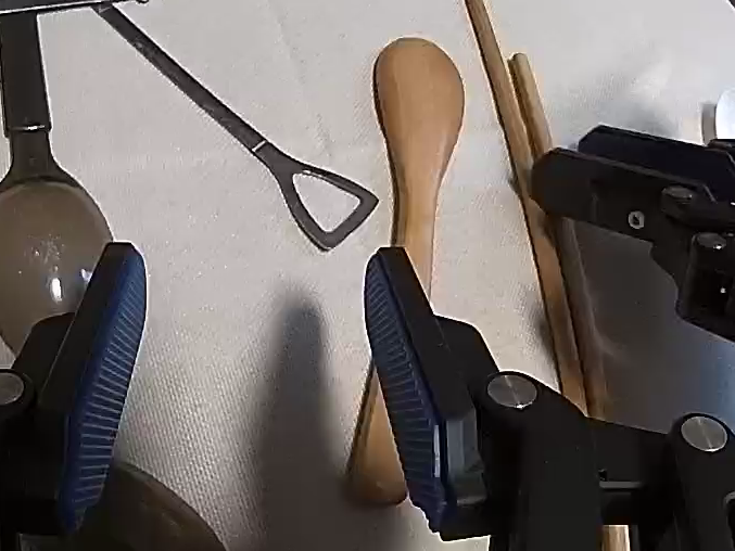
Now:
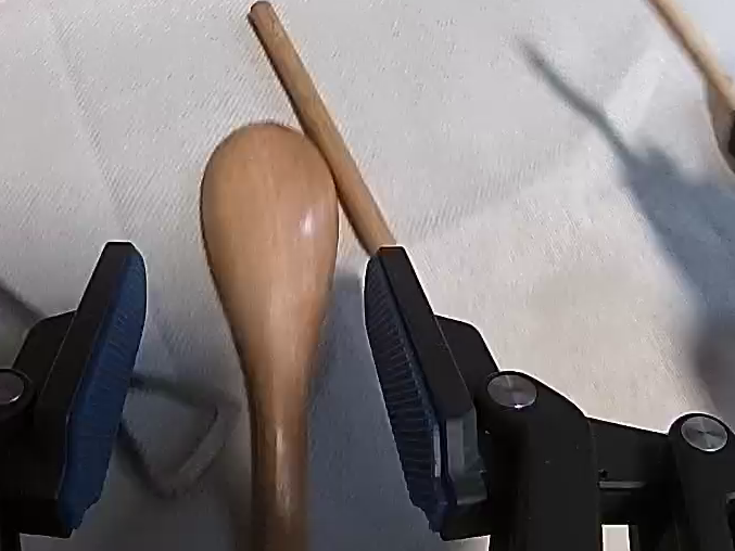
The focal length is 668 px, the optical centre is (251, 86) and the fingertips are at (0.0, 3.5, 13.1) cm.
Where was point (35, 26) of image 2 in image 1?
out of view
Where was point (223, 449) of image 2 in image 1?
[372, 225]
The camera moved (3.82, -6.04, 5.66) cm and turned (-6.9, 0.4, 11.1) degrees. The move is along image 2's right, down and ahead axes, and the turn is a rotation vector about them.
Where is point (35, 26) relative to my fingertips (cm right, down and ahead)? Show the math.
In image 1: out of view, so can't triangulate
Depth ≈ 17.0 cm
Right of the camera ≈ -5.7 cm
Down from the camera ≈ -1.6 cm
Offset = (right, down, depth) − fingertips = (-5.7, -1.6, 17.0) − (0.0, 3.5, 13.1) = (-5.7, -5.1, 3.9) cm
Between the fingers? no
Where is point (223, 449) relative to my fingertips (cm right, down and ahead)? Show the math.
In image 1: (372, 225)
Lens distortion: too large to triangulate
Depth ≈ 11.7 cm
Right of the camera ≈ -0.6 cm
Down from the camera ≈ 7.1 cm
Offset = (right, down, depth) − fingertips = (-0.6, 7.1, 11.7) − (0.0, 3.5, 13.1) = (-0.6, 3.6, -1.4) cm
Between the fingers? no
